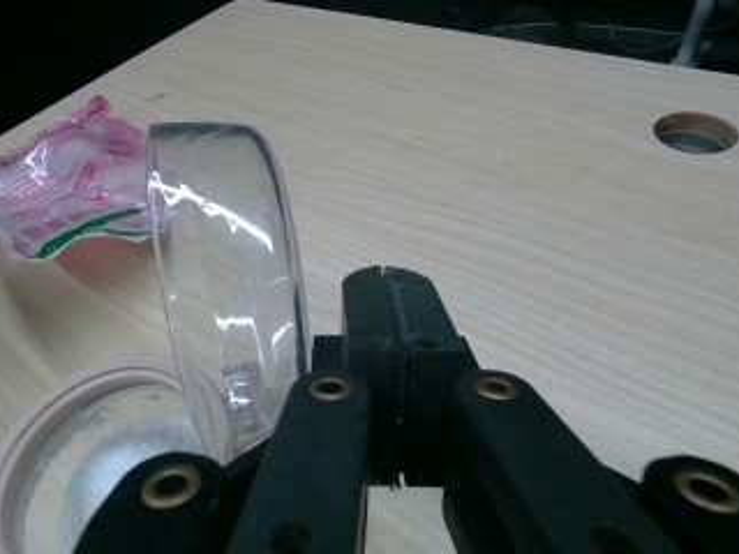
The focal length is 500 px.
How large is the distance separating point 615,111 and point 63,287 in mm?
409

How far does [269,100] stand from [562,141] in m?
0.252

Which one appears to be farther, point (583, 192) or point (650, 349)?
point (583, 192)

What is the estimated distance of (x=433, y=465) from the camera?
3.28 inches

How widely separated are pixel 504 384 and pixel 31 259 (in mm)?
292

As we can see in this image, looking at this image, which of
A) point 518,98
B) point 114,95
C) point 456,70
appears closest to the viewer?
point 518,98

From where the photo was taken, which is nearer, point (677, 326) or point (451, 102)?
point (677, 326)

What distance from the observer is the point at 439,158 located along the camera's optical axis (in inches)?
14.38

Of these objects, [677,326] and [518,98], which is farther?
[518,98]

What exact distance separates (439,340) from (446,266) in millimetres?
217

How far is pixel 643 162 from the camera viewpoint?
0.338 m

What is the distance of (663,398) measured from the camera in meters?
0.233

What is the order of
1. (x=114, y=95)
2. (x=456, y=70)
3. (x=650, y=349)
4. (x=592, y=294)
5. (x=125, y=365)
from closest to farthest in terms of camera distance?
(x=125, y=365) < (x=650, y=349) < (x=592, y=294) < (x=456, y=70) < (x=114, y=95)

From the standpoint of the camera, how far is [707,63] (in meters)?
1.434

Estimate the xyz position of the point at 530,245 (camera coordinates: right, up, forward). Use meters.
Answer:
(0.094, 0.018, 0.301)

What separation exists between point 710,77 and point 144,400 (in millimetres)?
445

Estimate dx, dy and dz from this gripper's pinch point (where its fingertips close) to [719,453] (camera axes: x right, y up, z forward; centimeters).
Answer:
(14.3, -6.7, 10.3)

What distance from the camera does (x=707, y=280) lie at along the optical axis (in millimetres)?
272

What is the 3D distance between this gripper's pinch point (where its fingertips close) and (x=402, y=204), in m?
0.233

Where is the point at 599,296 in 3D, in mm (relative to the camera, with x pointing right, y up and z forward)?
(121, -10, 273)

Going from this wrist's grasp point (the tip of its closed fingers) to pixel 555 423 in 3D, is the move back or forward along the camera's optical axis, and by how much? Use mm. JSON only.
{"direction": "back", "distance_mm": 47}

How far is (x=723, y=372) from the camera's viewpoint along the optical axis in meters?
0.238

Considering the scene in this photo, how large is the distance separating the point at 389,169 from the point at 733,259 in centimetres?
21.0

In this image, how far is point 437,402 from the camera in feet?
0.268

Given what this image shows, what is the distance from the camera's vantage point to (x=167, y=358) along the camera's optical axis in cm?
16.2

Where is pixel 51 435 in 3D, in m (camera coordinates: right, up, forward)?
(-0.104, -0.052, 0.158)

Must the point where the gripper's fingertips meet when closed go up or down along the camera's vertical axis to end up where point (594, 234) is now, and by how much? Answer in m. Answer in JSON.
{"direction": "up", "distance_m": 0.031}
